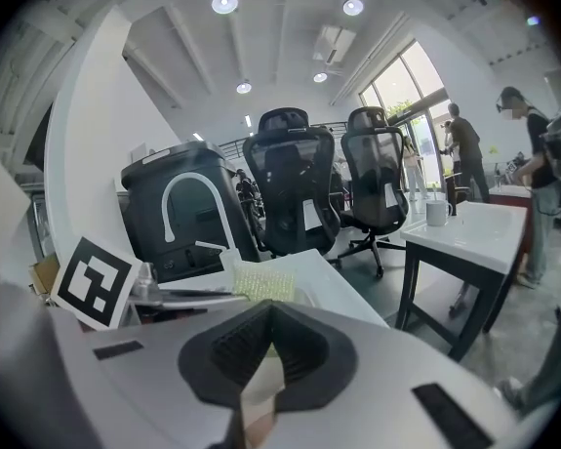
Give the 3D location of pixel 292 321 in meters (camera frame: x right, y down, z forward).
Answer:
(0.007, 0.058, 0.078)

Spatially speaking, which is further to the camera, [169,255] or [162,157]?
[169,255]

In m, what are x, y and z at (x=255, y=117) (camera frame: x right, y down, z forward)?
(-0.914, -3.954, 4.750)

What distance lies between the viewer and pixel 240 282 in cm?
17.7

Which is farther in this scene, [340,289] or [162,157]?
[162,157]

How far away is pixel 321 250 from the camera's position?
80.8 cm

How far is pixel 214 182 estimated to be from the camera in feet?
1.978

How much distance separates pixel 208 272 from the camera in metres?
0.599

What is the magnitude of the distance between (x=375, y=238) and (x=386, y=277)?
37.0 cm

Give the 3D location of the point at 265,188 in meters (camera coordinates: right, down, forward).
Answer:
(-0.074, -0.181, 0.736)

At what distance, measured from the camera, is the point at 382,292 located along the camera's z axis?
0.796 metres

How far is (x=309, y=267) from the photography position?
40.1 cm

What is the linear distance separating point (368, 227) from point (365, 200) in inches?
7.53

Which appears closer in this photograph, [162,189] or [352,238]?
[162,189]

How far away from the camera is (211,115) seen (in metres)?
4.312

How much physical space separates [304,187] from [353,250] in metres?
0.857

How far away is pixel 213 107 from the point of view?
4199 mm

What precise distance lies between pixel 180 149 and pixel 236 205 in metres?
0.339

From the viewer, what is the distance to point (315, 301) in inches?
10.90

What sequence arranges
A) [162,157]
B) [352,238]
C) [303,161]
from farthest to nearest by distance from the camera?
1. [352,238]
2. [303,161]
3. [162,157]

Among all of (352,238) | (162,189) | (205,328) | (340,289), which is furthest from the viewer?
(352,238)

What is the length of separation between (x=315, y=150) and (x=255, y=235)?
0.654 meters

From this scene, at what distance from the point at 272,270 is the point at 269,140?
64.1 centimetres
